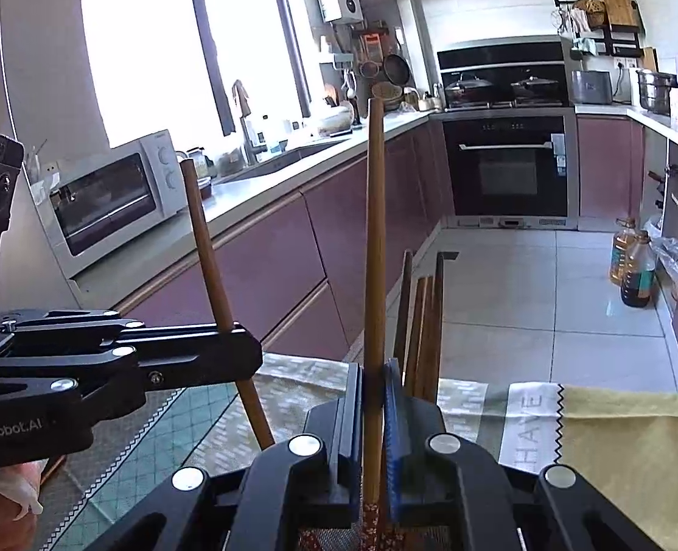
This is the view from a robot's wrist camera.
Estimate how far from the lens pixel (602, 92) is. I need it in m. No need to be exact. Around 1.57 m.
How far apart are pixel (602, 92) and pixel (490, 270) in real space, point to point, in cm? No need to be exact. Around 129 cm.
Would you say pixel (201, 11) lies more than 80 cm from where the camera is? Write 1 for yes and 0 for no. 1
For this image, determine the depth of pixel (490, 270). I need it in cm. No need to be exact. Around 187 cm.
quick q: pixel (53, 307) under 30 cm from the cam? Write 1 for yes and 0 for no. 0
